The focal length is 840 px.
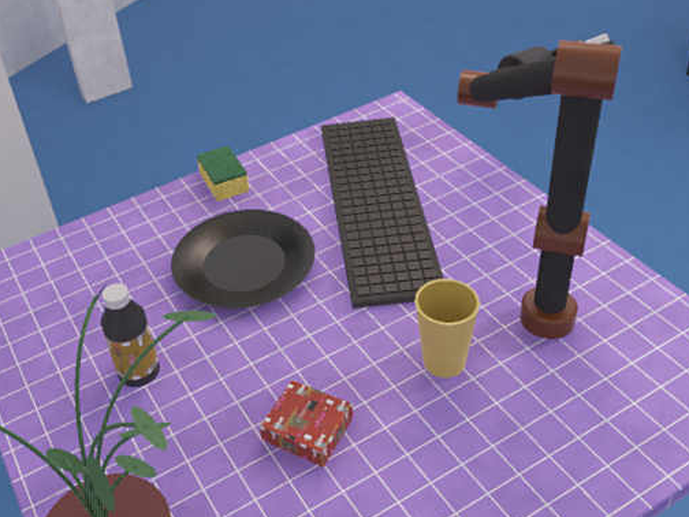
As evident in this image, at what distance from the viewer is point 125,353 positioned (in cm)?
101.3

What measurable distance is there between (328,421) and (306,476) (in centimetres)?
6.5

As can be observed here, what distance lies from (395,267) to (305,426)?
294 mm

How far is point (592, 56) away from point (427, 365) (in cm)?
43.2

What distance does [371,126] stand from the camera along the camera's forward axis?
1438 mm

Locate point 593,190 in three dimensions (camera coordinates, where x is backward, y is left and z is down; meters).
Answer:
(-2.674, -0.777, -0.213)

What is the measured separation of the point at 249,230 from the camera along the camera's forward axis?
126.1cm

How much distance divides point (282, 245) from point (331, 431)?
1.159ft

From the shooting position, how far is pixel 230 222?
1.27m

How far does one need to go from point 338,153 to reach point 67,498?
743 mm

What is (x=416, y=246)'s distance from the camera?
120.9cm

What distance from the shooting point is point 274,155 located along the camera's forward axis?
141.3cm

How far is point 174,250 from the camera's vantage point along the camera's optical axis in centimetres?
121.8

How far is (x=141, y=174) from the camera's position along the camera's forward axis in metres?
2.85

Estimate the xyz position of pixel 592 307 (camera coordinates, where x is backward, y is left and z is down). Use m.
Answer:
(-1.130, -0.324, 0.063)

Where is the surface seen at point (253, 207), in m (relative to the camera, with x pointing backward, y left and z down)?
(-1.313, 0.143, -0.081)

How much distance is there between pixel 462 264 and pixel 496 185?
191 millimetres

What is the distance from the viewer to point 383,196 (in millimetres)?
1291
